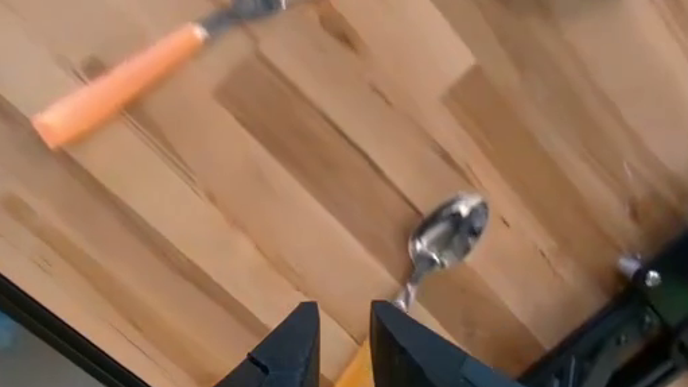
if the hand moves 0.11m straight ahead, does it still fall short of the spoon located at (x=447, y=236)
Yes
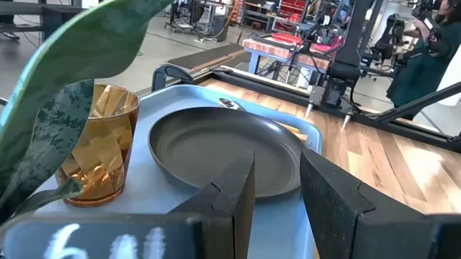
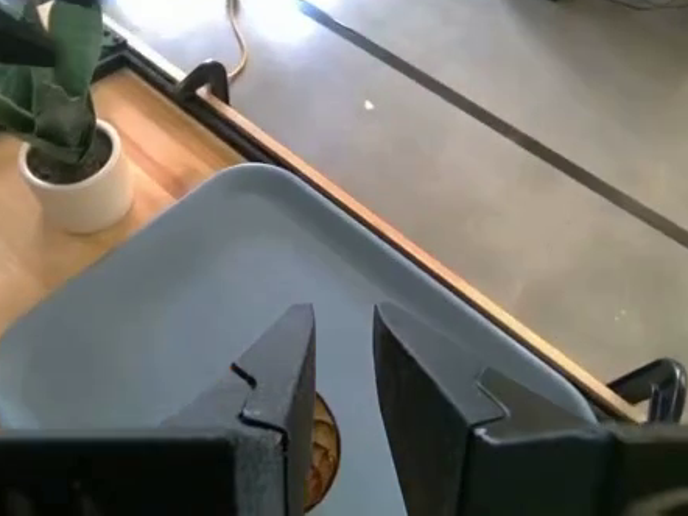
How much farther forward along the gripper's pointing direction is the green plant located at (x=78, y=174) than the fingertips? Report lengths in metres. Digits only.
0.374
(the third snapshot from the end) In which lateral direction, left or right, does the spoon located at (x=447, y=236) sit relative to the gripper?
right
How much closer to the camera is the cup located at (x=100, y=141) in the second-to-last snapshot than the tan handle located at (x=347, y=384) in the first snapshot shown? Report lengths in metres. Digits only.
0.082
